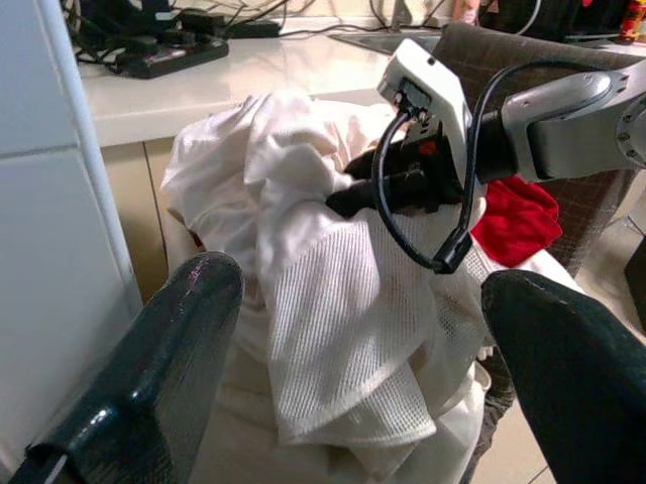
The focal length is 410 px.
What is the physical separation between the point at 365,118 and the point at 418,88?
0.221 metres

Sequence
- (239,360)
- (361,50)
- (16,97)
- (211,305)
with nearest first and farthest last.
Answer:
(211,305), (16,97), (239,360), (361,50)

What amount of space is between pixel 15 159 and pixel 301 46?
2.930 feet

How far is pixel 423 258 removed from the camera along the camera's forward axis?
25.0 centimetres

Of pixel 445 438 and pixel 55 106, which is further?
pixel 445 438

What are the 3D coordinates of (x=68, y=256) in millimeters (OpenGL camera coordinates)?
(-177, -11, -280)

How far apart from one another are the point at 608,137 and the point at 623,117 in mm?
13

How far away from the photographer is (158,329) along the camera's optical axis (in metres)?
0.066

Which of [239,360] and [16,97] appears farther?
[239,360]

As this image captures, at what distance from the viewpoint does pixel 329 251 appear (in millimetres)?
268

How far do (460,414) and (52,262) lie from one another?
1.111 feet

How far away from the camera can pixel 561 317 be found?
74 millimetres

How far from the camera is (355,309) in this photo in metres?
0.265

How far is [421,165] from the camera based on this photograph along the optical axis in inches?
11.00

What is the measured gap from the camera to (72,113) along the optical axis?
24.1 centimetres

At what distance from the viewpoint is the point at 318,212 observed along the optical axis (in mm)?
292

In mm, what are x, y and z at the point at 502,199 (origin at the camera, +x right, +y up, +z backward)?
(155, 37, -364)

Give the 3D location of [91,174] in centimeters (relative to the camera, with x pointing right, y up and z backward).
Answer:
(-15.2, 4.3, -26.4)

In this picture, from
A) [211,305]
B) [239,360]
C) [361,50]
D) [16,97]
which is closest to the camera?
[211,305]

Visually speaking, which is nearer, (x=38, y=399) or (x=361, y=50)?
(x=38, y=399)

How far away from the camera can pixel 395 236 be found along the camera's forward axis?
26.1 centimetres

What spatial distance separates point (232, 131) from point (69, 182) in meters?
0.164

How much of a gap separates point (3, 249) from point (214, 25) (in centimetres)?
87.9
